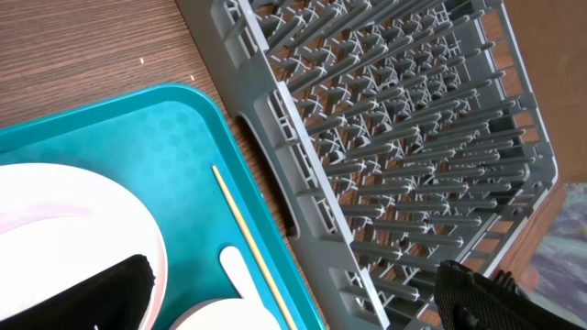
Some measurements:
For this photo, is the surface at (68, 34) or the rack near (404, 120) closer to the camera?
The surface at (68, 34) is closest.
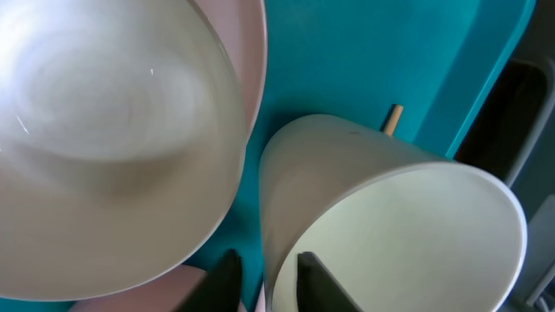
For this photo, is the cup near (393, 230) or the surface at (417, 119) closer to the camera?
The cup near (393, 230) is closest.
